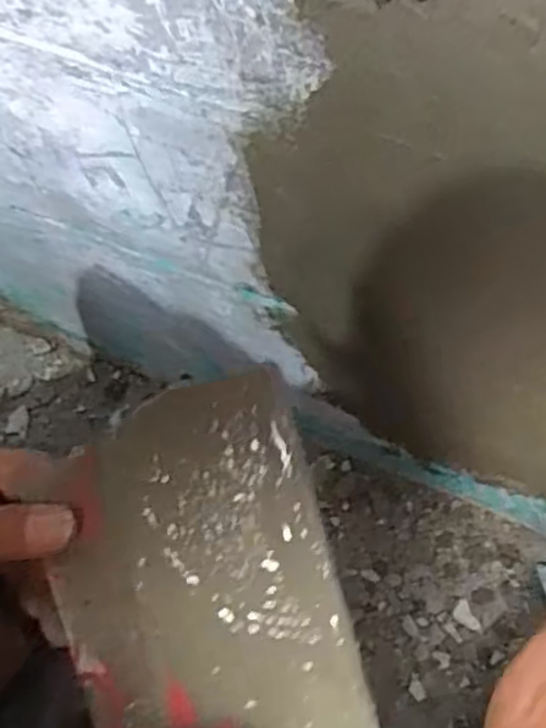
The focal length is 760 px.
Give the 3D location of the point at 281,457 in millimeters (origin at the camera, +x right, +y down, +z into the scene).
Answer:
(4, 41, 332)

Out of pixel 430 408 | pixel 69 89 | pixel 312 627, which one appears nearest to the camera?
pixel 312 627

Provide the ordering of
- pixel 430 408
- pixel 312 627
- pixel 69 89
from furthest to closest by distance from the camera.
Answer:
1. pixel 430 408
2. pixel 69 89
3. pixel 312 627

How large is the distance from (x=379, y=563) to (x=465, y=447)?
0.563 feet

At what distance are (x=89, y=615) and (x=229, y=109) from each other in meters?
0.297

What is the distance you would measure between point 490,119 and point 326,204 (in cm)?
14.3

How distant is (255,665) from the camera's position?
34.1 centimetres

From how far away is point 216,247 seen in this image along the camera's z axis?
0.602 m

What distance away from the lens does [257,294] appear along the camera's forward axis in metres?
0.640

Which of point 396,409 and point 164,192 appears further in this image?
point 396,409

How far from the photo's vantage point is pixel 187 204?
1.878ft

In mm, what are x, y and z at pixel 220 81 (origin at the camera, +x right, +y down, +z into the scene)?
(-29, -163, 450)

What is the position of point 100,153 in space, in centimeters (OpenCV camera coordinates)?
(-12.3, -15.3, 57.5)

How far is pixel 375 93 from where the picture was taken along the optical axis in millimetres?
397

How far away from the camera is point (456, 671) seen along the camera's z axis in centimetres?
71.1

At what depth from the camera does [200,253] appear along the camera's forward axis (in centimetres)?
62.2

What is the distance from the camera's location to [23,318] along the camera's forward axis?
37.40 inches

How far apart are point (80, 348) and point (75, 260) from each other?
7.84 inches

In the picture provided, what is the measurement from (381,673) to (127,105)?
1.807ft

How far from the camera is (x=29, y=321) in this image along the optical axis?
0.950 m

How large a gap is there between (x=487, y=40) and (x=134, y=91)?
0.245 meters

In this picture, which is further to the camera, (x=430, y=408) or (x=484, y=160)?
(x=430, y=408)
